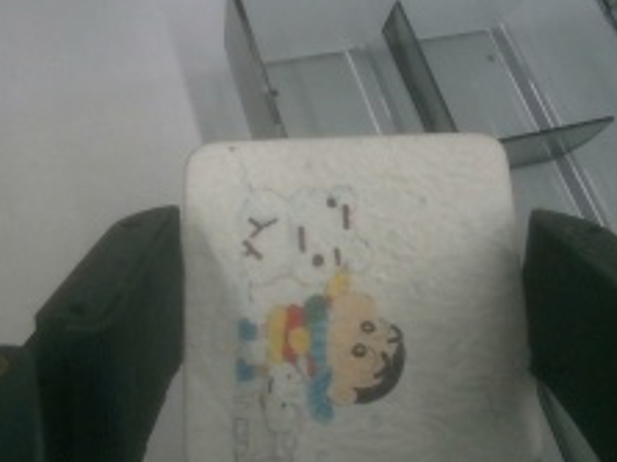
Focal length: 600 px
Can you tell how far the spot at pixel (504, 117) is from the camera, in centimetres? 22.7
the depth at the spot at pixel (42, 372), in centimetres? 6.6
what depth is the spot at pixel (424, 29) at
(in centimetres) 22.7
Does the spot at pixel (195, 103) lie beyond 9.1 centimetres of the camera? Yes
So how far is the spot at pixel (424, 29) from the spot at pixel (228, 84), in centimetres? 7.8
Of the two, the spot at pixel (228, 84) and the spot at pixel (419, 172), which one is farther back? spot at pixel (228, 84)
